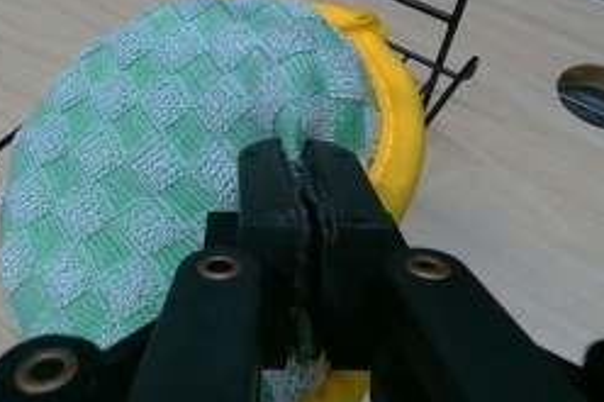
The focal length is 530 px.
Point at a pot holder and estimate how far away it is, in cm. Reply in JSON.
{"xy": [196, 137], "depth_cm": 12.3}
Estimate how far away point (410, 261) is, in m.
0.073
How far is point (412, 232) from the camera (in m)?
0.257
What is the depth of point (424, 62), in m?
0.275
